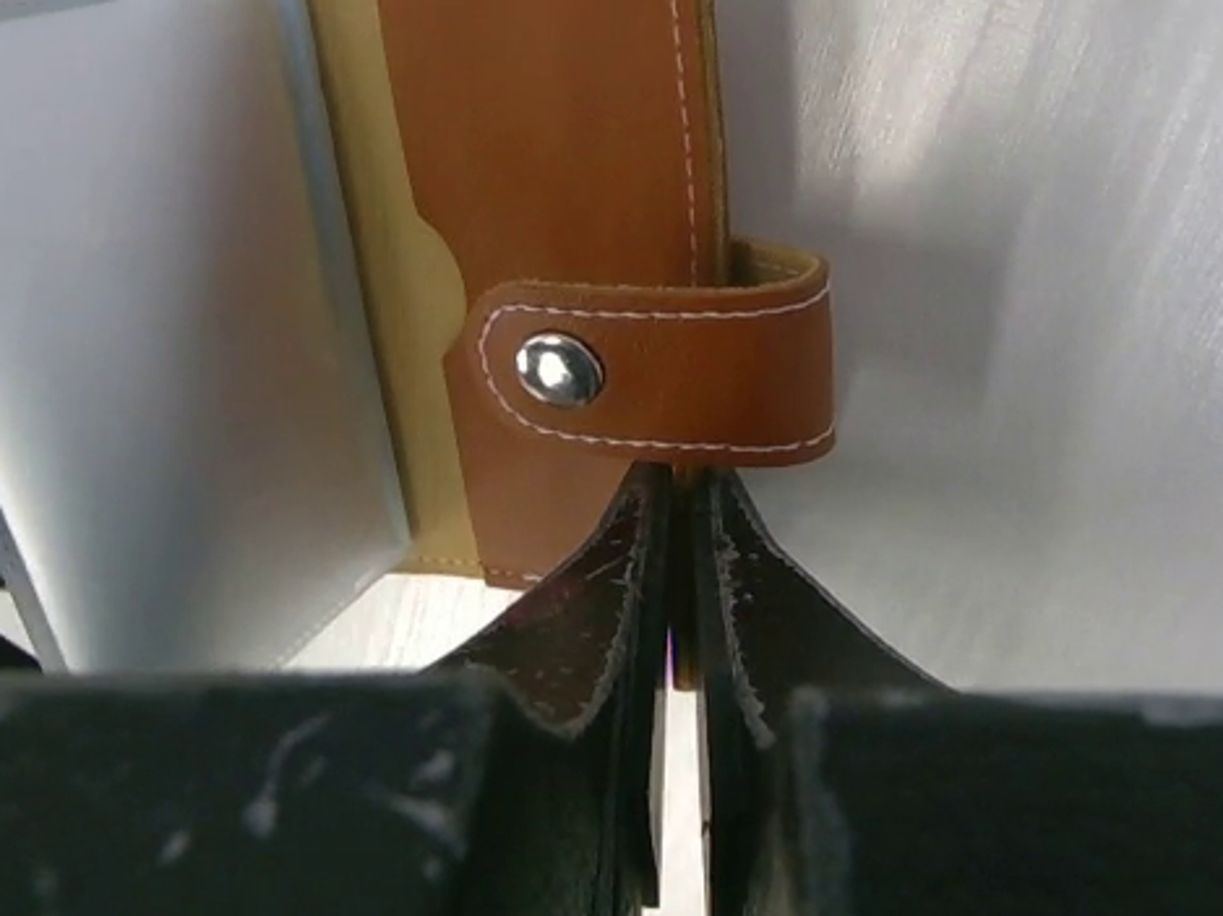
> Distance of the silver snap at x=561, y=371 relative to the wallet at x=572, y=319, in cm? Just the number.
0.7
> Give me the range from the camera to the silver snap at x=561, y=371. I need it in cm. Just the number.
12.1
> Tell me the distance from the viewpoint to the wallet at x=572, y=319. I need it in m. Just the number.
0.118
